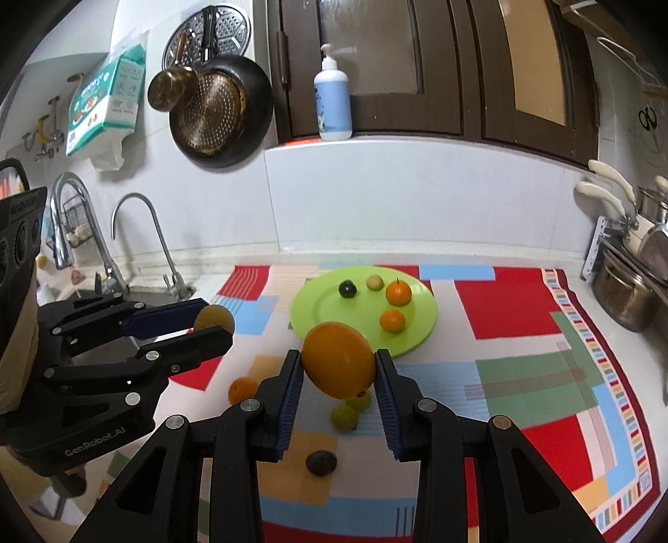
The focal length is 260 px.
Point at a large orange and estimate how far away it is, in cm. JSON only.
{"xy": [339, 360], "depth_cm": 10.3}
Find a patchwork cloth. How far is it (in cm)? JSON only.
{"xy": [522, 305], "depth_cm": 36.4}
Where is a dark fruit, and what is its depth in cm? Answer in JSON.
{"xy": [320, 462], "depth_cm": 18.9}
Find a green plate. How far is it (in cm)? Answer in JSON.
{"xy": [322, 309], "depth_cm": 40.0}
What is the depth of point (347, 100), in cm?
35.2
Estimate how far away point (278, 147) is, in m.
0.41
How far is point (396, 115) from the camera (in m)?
0.40
